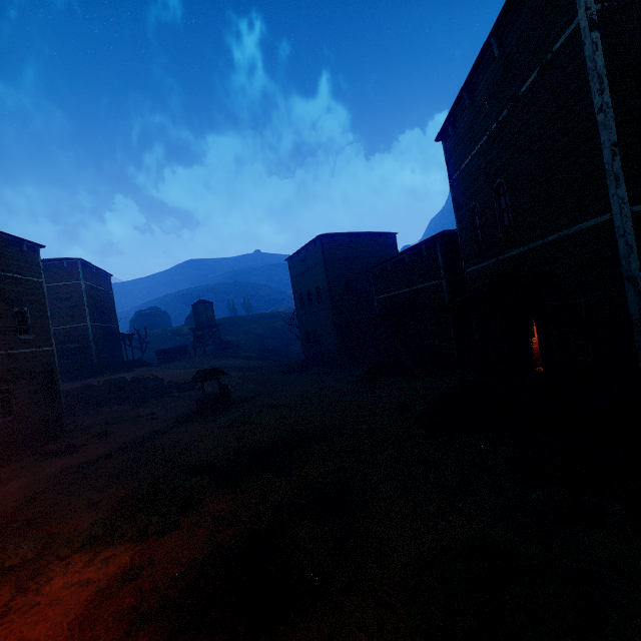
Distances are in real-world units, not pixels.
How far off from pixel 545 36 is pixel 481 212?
204 inches

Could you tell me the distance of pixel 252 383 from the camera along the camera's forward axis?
2528 centimetres

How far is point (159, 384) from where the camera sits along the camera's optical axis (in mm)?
25438

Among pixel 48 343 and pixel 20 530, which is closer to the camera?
pixel 20 530

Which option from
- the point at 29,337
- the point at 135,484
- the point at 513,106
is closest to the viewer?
the point at 513,106

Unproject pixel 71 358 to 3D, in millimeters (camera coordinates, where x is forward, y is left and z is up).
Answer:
(27625, 21453, -3237)

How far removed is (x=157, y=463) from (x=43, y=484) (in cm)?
393

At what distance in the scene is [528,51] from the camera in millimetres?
8016

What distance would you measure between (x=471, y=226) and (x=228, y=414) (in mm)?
14165

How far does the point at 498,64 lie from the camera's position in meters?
9.34

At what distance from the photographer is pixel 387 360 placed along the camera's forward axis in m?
19.5

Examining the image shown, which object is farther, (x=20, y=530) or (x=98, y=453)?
(x=98, y=453)

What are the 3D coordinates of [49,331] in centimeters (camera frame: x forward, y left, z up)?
(1872, 1582, -61)

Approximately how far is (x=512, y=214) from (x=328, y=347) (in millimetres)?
20236

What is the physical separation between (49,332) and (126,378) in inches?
321

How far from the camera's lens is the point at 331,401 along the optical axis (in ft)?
51.0

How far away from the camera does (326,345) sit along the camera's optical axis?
2888 cm

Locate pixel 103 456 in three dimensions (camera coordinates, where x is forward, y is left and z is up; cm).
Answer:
(1311, 887, -555)

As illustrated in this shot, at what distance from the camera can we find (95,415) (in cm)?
2289

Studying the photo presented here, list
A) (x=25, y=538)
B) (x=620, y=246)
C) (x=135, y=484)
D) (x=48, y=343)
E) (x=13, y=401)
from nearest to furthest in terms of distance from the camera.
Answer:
1. (x=620, y=246)
2. (x=25, y=538)
3. (x=135, y=484)
4. (x=13, y=401)
5. (x=48, y=343)

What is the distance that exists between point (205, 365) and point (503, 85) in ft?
103

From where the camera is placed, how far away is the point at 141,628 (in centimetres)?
463

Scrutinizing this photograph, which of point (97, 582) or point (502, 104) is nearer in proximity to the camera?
point (97, 582)
